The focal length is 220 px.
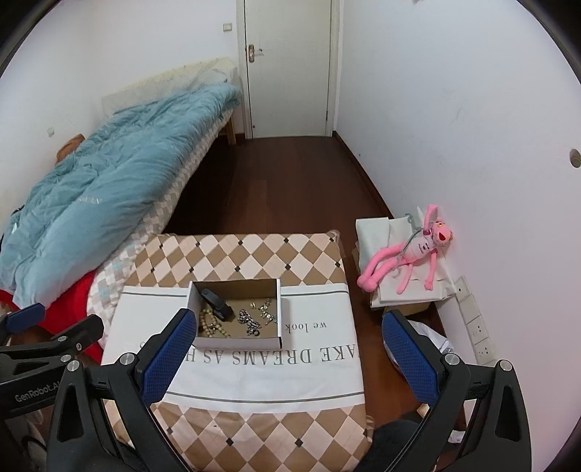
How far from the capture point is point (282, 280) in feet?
1.668

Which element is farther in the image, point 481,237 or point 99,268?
point 481,237

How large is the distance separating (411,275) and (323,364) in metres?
0.625

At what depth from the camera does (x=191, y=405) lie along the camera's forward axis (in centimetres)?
31.3

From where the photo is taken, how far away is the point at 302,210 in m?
1.381

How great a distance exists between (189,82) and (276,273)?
205.7 centimetres

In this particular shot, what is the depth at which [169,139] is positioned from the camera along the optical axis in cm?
77.4

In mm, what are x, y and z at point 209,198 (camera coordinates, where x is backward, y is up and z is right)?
(-1467, 336, -553)

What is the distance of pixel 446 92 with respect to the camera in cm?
54.3

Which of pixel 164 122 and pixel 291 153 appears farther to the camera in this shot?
pixel 291 153

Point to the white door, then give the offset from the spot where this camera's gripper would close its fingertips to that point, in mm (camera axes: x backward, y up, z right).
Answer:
[287, 65], offset (-1483, 1754, -15)

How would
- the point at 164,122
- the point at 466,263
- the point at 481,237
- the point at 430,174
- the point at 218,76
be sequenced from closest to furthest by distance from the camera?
the point at 481,237 < the point at 466,263 < the point at 430,174 < the point at 164,122 < the point at 218,76

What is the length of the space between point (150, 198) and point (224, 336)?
0.509 metres

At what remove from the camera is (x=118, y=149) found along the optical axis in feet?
3.073

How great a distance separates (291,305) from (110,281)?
49.1cm

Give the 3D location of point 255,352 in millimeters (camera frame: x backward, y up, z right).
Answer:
(-397, -203, -65)

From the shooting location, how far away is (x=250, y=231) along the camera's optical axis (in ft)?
4.135

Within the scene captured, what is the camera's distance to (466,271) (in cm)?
63.1
